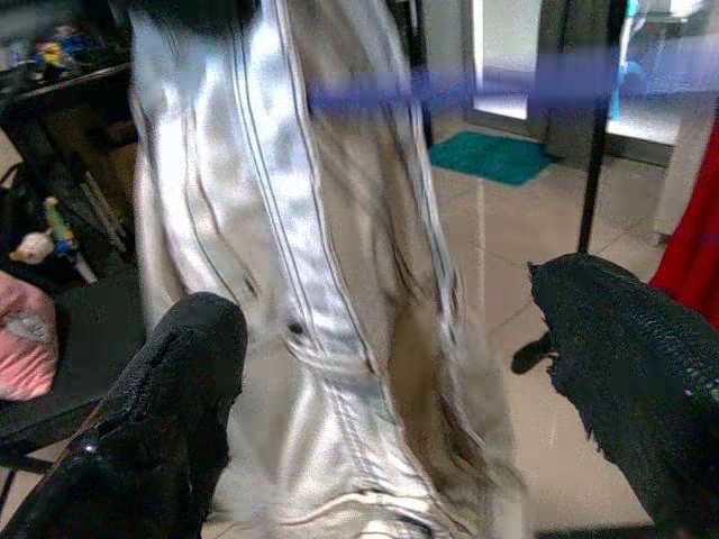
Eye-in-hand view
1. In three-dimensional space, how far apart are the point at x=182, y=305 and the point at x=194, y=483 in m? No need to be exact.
0.03
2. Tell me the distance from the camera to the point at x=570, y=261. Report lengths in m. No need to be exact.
0.09
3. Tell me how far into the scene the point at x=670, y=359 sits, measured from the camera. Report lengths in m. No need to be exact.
0.06
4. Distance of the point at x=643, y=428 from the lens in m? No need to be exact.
0.06
